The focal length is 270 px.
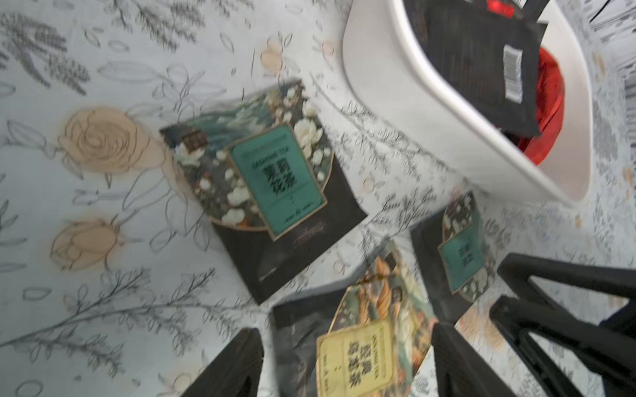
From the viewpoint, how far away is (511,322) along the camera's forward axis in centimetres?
12.4

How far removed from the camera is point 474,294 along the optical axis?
0.218 metres

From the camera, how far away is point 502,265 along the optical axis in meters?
0.152

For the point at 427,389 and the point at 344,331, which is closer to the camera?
the point at 344,331

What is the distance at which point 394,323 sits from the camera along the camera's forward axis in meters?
0.171

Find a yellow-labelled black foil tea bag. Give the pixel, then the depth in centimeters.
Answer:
[355, 363], 15.7 centimeters

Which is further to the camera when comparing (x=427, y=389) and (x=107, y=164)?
(x=427, y=389)

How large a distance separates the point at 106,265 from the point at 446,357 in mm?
128

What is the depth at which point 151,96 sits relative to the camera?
0.128m

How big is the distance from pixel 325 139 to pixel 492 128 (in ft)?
0.312

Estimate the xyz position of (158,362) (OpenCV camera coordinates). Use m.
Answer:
(-0.066, 0.064, 0.123)

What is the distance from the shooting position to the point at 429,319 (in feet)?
0.639

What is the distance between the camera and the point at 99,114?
120mm

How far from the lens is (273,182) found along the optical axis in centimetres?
14.5

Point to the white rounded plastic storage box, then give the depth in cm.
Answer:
(411, 110), 15.7 cm

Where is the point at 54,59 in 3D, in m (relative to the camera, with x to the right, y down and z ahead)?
(-0.103, -0.052, 0.115)

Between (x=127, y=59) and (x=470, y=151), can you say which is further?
(x=470, y=151)

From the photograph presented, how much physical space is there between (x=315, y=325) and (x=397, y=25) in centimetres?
14.6

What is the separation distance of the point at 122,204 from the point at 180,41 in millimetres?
77
